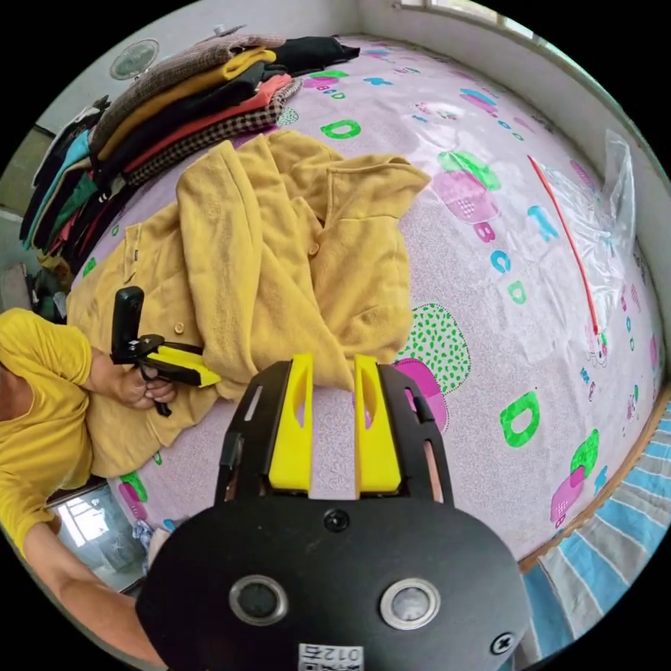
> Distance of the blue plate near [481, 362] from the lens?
not in frame
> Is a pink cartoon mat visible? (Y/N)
Y
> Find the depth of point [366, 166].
0.352 m
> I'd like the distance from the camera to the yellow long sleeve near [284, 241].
0.374 m
